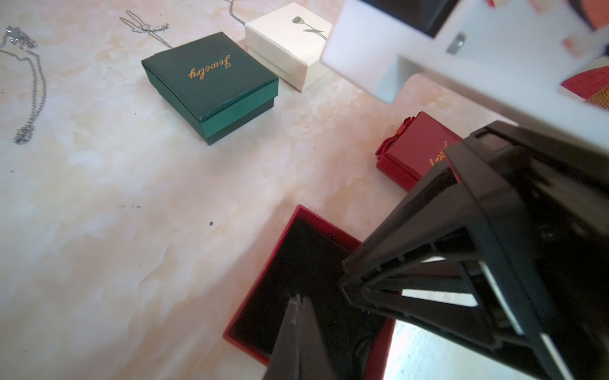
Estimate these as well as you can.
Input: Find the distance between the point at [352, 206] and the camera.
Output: 18.7 centimetres
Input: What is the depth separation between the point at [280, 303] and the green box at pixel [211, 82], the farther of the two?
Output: 4.4 centimetres
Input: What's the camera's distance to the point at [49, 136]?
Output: 17.3 centimetres
